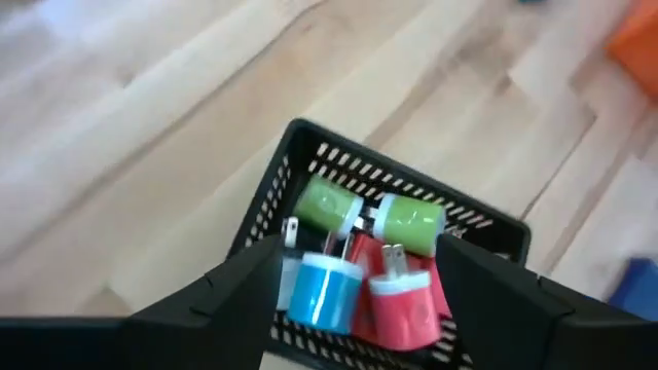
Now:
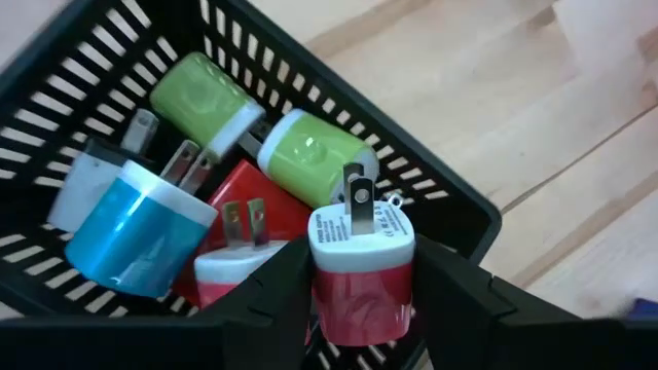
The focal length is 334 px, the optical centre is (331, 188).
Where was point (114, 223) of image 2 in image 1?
[315, 292]
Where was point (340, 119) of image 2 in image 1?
[415, 193]
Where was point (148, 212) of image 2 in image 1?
[333, 279]
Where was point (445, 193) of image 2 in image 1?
[489, 222]
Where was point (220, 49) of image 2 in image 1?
[324, 166]
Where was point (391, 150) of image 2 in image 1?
[452, 204]
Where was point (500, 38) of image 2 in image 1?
[481, 104]
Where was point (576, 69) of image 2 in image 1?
[536, 110]
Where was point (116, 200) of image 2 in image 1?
[309, 279]
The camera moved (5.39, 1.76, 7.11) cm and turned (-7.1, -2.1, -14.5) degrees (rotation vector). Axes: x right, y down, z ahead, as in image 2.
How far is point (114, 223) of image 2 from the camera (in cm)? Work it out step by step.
In image 1: (315, 292)
Lens distortion: small
Corrected for the turn = (315, 292) rotated by (7.1, 2.1, 14.5) degrees = (308, 243)
Shift in x = 308 − 114 = 194 px
Pixels from centre = 308 − 331 = -23 px
Depth = (focal length × move right − pixels from centre × move ahead) / shift = (334 × 5.39 − (-23) × 7.11) / 194 = (1800.26 − (-163.53)) / 194 = 1963.79 / 194 = 10.1 cm
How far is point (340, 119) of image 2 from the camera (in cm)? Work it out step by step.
In image 1: (415, 193)
Lens distortion: small
Corrected for the turn = (415, 193) rotated by (7.1, 2.1, 14.5) degrees = (429, 175)
Shift in x = 429 − 340 = 89 px
Pixels from centre = 429 − 331 = 98 px
Depth = (focal length × move right − pixels from centre × move ahead) / shift = (334 × 5.39 − 98 × 7.11) / 89 = (1800.26 − 696.78) / 89 = 1103.48 / 89 = 12.4 cm
